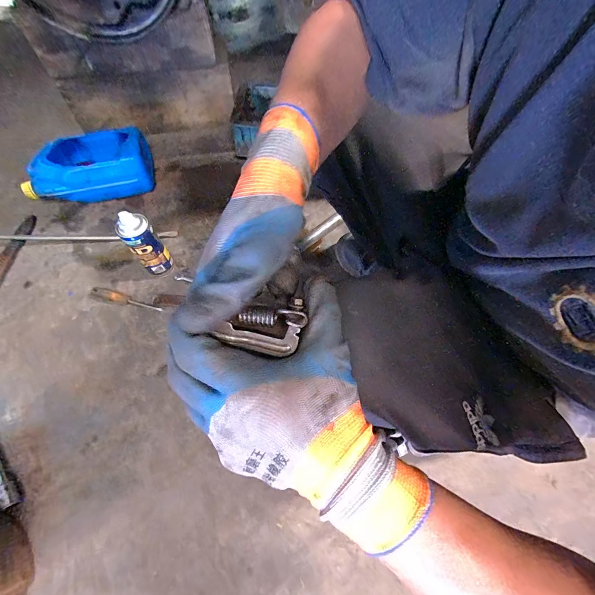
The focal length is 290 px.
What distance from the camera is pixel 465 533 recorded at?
16.7cm

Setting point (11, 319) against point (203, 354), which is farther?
point (11, 319)

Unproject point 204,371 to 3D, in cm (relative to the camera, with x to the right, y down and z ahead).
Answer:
(-5.6, 4.4, 17.6)

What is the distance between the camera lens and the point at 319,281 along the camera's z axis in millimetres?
218

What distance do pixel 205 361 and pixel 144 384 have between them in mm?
517

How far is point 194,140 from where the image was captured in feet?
3.219

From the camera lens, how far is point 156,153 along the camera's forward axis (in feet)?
2.918

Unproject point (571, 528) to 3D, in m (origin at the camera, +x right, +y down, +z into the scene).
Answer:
(0.484, 0.409, 0.517)

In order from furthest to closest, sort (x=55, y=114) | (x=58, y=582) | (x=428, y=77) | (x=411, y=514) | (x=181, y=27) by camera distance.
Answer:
(x=55, y=114) > (x=181, y=27) > (x=58, y=582) > (x=428, y=77) > (x=411, y=514)

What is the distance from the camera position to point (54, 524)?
0.486 metres

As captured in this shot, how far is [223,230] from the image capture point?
0.193 m

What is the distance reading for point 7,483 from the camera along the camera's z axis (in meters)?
0.498

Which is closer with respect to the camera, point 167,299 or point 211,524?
point 211,524

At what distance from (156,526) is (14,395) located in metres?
0.392

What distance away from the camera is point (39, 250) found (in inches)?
29.12

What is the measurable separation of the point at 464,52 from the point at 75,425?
78.3 cm

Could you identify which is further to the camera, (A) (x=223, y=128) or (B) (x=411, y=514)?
(A) (x=223, y=128)

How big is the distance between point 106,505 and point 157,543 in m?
0.111

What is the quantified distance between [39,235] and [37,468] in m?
0.555

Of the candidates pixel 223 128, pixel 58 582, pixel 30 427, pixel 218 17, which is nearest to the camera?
pixel 58 582

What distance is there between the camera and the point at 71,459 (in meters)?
0.532

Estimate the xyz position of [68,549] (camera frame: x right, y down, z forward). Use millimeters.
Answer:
(-370, 408, 473)

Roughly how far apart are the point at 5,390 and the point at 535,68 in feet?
2.981
